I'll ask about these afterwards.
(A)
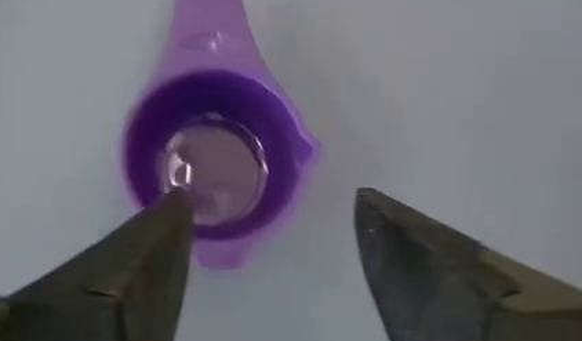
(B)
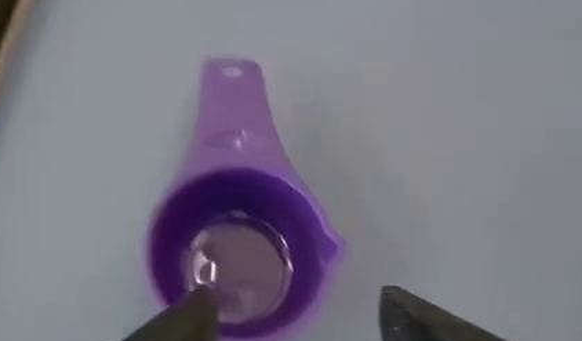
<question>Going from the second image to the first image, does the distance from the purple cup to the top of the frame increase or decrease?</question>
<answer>Decrease.</answer>
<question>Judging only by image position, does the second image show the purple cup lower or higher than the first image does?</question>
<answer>Lower.</answer>
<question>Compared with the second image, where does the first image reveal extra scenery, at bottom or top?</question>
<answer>Bottom.</answer>
